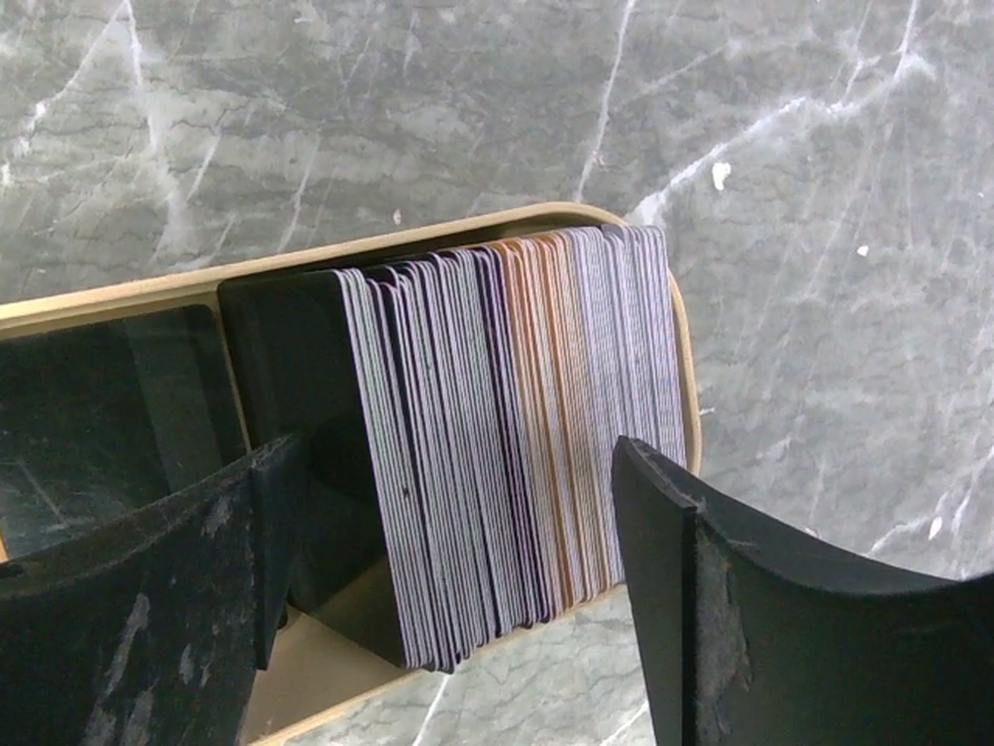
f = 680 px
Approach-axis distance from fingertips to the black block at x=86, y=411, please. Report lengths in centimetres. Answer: 0.8 centimetres
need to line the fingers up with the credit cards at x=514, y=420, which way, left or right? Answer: Right
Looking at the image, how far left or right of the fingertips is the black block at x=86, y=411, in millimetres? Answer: Left 84 millimetres
